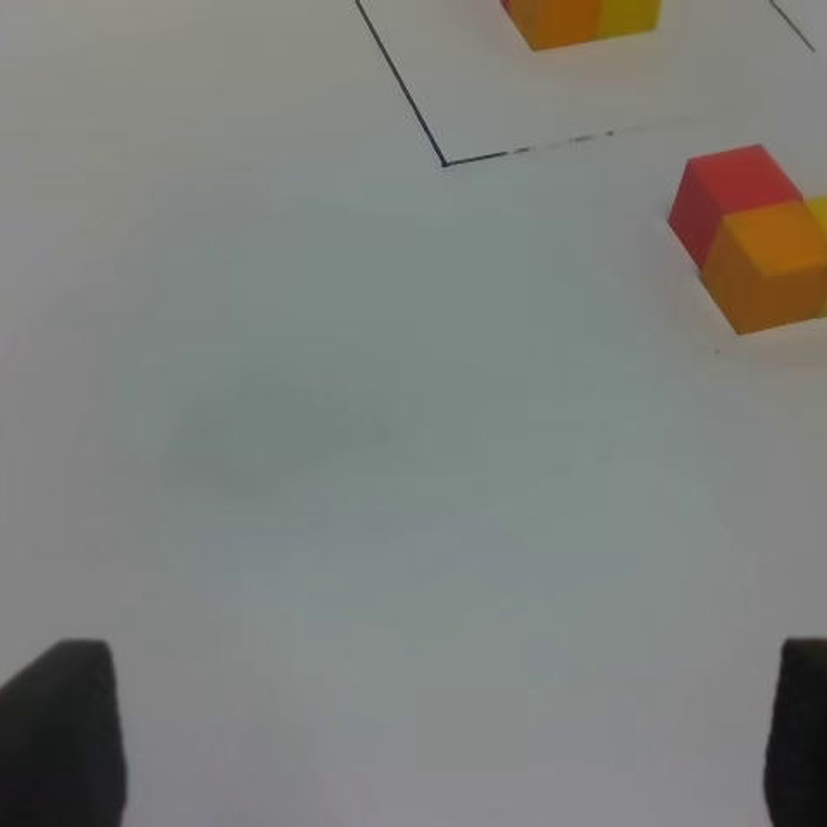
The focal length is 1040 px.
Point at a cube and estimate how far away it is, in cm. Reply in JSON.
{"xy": [774, 262], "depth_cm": 44.6}
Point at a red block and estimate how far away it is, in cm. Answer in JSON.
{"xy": [729, 181], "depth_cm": 47.9}
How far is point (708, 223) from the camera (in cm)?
48.5
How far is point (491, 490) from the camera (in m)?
0.417
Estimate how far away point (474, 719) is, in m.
0.359
